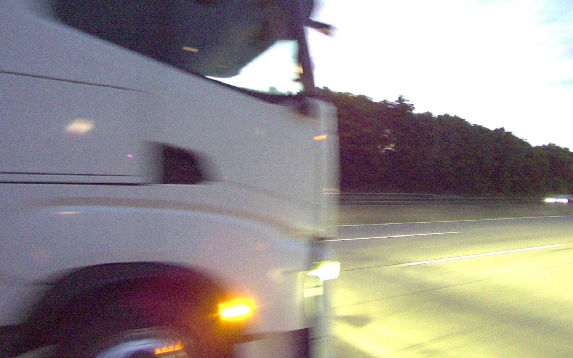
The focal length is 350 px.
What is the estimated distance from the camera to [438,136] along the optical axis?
53313mm

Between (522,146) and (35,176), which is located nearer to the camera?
(35,176)

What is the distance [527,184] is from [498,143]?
13.7 meters

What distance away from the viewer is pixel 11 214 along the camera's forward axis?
160 centimetres

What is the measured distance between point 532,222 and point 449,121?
43796mm

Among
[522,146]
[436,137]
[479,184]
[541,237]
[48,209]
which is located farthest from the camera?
[522,146]

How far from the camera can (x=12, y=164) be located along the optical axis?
1608 millimetres

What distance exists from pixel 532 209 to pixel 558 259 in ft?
65.9

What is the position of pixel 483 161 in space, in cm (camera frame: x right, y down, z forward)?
(3573, -296, 6189)

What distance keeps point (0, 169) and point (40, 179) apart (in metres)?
0.15

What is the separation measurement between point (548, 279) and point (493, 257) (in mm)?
2072

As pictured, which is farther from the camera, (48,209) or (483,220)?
(483,220)

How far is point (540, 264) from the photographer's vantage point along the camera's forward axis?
739 centimetres

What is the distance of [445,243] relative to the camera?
1040 centimetres

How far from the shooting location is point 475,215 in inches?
828

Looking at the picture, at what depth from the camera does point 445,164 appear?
56855 mm

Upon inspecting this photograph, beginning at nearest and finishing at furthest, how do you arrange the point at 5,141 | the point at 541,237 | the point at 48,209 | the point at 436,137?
1. the point at 5,141
2. the point at 48,209
3. the point at 541,237
4. the point at 436,137

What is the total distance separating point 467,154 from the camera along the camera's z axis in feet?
198

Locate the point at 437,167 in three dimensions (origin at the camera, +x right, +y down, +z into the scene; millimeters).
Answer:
(25139, -1769, 57162)

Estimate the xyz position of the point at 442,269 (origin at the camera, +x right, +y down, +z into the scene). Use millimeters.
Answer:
(3080, 1720, 6695)

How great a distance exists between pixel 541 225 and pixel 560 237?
5.36 m

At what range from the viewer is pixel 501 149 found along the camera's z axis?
217ft
